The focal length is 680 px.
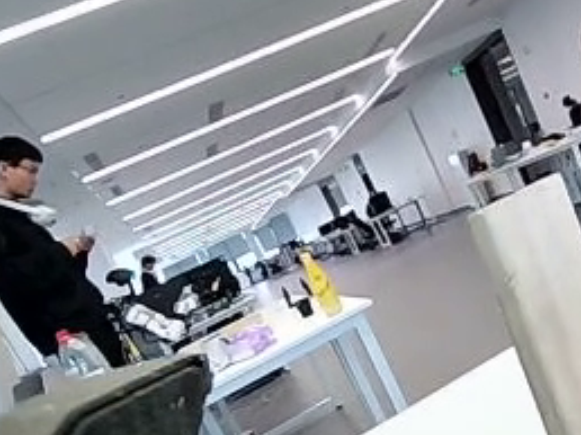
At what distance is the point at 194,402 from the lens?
0.317 feet

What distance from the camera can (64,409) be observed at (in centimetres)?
7.4

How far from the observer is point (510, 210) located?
0.25 metres

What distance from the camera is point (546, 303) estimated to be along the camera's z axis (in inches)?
9.49
